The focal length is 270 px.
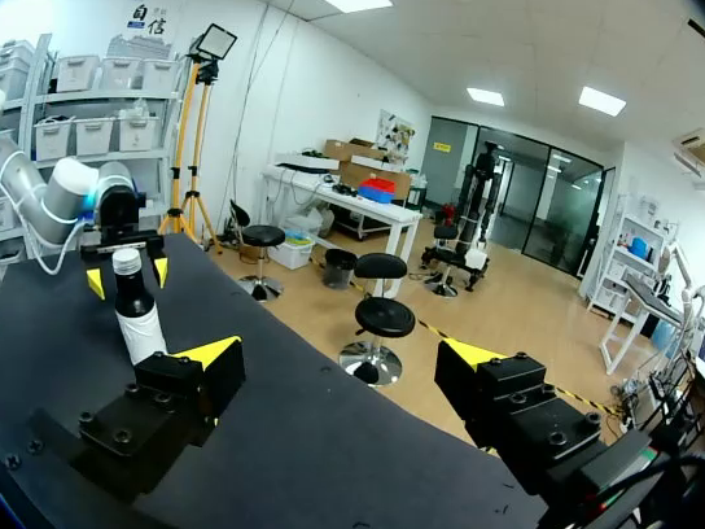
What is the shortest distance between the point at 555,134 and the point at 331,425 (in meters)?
5.739

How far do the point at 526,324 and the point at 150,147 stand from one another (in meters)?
3.545

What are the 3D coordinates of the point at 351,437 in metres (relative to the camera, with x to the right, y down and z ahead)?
(0.001, 0.238, 0.321)

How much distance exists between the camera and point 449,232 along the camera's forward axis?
2.898 meters

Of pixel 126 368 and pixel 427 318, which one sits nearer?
pixel 126 368

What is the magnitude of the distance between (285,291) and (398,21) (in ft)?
9.219

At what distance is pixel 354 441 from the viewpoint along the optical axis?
31.6 centimetres

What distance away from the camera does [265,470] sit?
24.8 centimetres

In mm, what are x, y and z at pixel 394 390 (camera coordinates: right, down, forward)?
(238, 708, 1402)

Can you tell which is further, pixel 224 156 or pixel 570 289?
pixel 570 289

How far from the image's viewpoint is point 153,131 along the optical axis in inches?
50.81

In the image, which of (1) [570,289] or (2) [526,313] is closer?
(2) [526,313]

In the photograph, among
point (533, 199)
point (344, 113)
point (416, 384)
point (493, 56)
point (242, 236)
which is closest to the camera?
point (416, 384)

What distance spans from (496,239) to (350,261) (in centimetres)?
391.7

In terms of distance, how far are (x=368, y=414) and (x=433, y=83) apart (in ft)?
15.426

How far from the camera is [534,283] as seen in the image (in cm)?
339.6

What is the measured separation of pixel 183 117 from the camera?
135.8 cm

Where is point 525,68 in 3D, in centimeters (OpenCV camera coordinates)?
(196.3, -212.6, 197.4)

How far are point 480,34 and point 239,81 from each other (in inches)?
93.63

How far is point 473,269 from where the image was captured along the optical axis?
286.7 cm

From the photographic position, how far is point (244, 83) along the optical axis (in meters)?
2.028

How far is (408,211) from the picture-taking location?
6.708ft

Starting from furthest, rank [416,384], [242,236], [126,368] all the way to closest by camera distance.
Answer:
[242,236] → [416,384] → [126,368]
